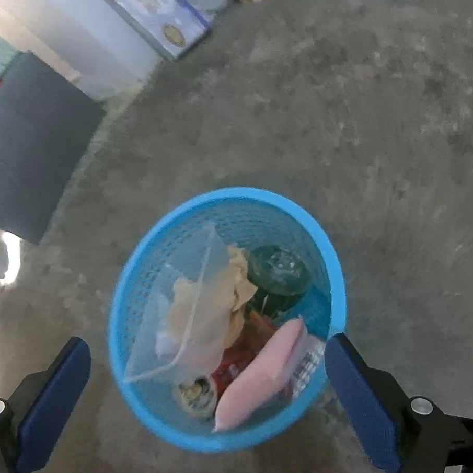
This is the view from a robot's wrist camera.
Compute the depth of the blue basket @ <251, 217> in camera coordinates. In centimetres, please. Roughly 32.8 cm from the viewpoint.
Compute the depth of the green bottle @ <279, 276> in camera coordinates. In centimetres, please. Roughly 30.4 cm from the viewpoint.
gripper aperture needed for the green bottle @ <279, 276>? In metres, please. I'd say 0.059 m.
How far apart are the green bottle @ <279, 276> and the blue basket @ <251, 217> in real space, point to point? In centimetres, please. Around 6.8 cm, point to point.
